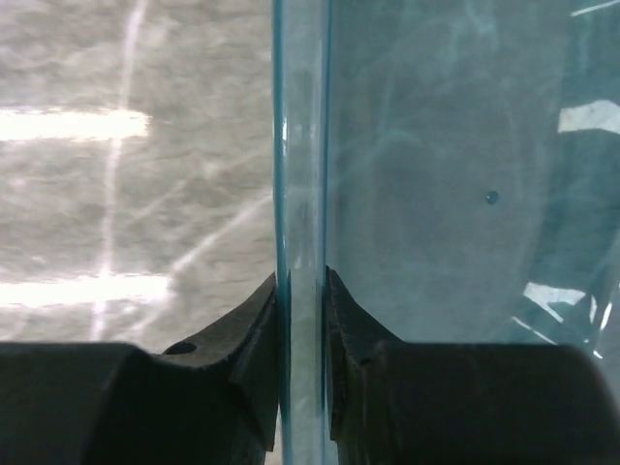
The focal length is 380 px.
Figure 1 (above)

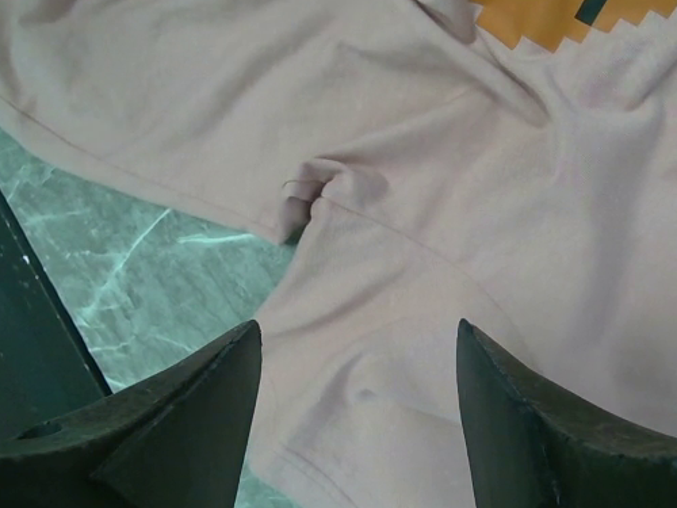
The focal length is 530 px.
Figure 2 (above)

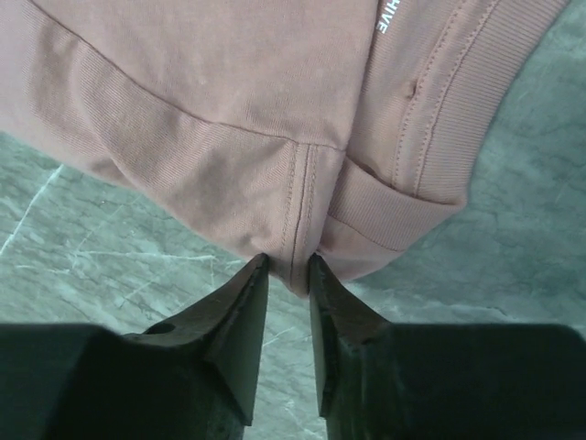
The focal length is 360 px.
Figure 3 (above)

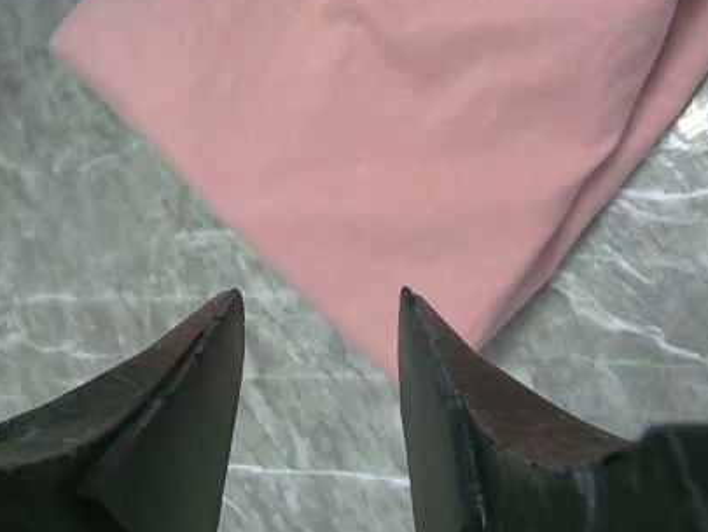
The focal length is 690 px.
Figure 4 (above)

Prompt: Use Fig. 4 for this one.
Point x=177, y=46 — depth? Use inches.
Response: 12.0 inches.

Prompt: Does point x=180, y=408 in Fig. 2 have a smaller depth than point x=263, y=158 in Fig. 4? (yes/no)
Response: Yes.

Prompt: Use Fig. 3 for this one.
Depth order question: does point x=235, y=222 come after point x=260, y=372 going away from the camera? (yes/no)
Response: No.

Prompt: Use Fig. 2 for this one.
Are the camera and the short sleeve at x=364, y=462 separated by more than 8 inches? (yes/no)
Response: Yes.

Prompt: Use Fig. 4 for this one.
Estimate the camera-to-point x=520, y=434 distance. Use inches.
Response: 3.0 inches.

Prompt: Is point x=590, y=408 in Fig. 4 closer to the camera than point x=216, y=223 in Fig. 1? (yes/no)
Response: No.

